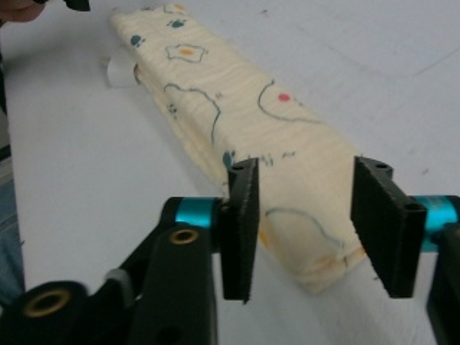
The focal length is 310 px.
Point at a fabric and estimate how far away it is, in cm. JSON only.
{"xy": [239, 118], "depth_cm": 19.1}
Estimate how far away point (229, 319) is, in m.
0.149
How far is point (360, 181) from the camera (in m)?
0.097
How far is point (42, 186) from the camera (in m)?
0.231
